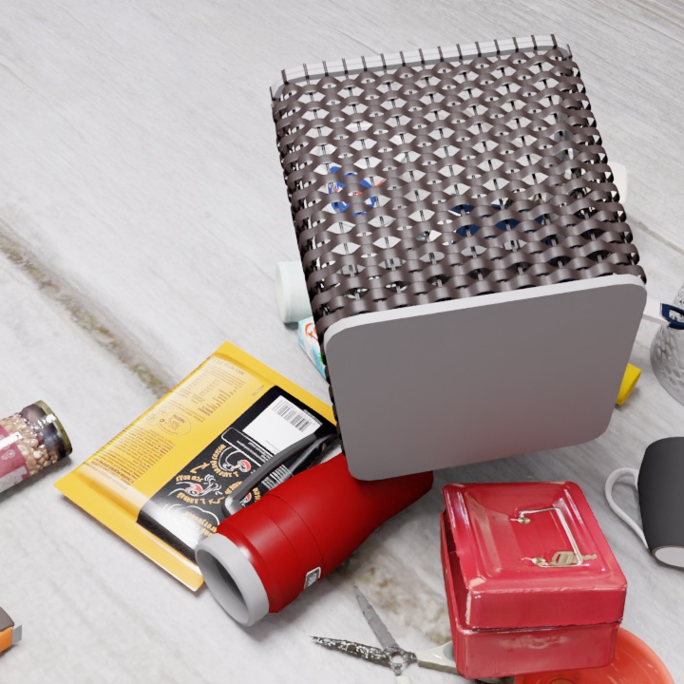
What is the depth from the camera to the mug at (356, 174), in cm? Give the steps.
Edges: (308, 158), (417, 158)
Actual size across the line of sight ≈ 13.2 cm
Size in the image = 417 - 308 = 109 px
Focal length ≈ 870 px
Distance from the camera = focal length · actual size / size in the image = 870 · 13.2 / 109 = 105.4 cm
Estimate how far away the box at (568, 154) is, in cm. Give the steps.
Edges: (528, 184), (625, 166)
Actual size across the line of sight ≈ 11.4 cm
Size in the image = √((625 - 528)² + (184 - 166)²) = 99 px
Distance from the camera = focal length · actual size / size in the image = 870 · 11.4 / 99 = 100.2 cm
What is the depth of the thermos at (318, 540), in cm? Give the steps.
Edges: (236, 621), (431, 471)
Actual size across the line of sight ≈ 20.8 cm
Size in the image = √((431 - 236)² + (621 - 471)²) = 246 px
Distance from the camera = focal length · actual size / size in the image = 870 · 20.8 / 246 = 73.6 cm
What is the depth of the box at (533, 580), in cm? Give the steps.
Edges: (531, 481), (531, 674)
Actual size across the line of sight ≈ 15.3 cm
Size in the image = 674 - 481 = 193 px
Distance from the camera = focal length · actual size / size in the image = 870 · 15.3 / 193 = 69.0 cm
